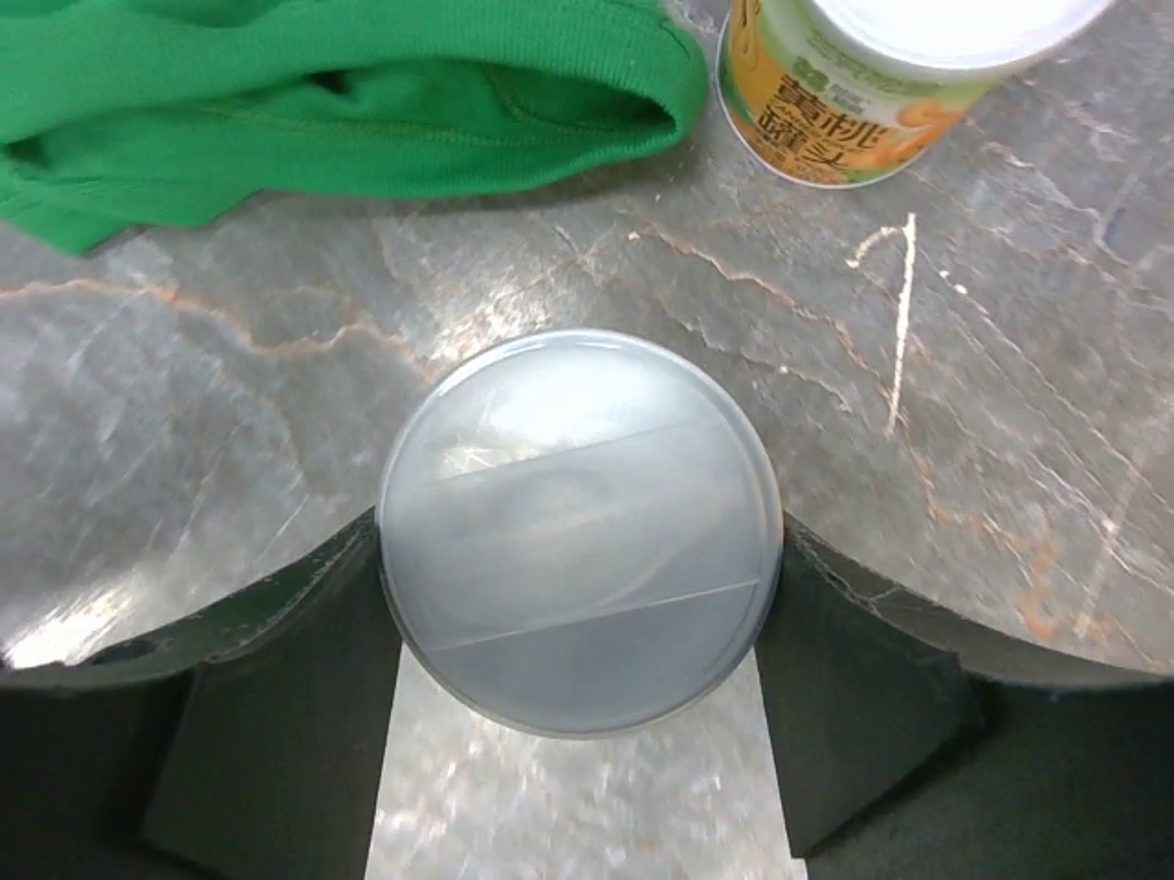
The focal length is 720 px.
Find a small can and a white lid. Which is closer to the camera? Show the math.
Small can: pixel (837, 90), depth: about 16.1 cm
White lid: pixel (580, 512), depth: about 11.7 cm
Comparison: 11.7 < 16.1
Closer to the camera: white lid
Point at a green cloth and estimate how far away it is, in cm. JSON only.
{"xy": [153, 110], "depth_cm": 18.8}
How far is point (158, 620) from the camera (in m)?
0.240
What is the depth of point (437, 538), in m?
0.119
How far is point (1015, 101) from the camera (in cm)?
21.7
